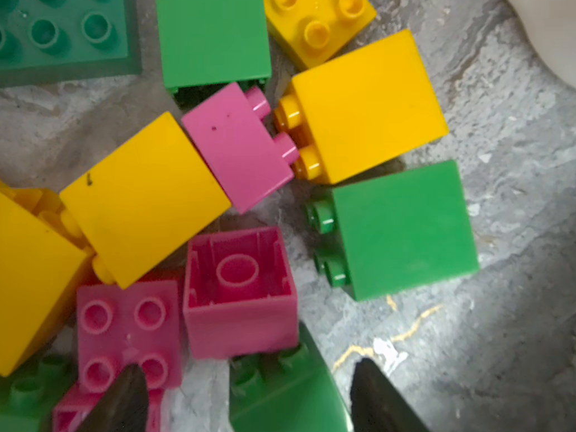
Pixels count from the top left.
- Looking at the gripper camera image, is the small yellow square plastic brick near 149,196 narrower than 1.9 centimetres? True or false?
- false
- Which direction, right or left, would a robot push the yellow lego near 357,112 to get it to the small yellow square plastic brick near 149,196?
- left
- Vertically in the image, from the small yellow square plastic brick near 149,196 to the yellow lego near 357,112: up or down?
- up
